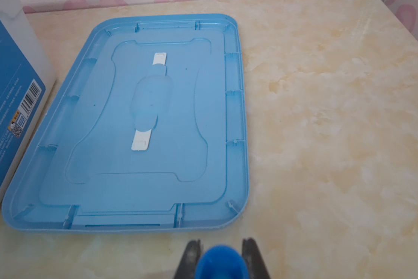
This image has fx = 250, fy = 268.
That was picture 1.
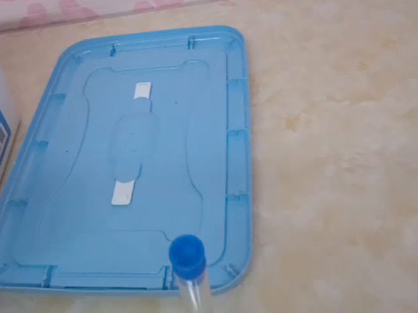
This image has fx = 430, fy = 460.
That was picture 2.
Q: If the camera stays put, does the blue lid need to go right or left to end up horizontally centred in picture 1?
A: right
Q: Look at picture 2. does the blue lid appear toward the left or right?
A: left
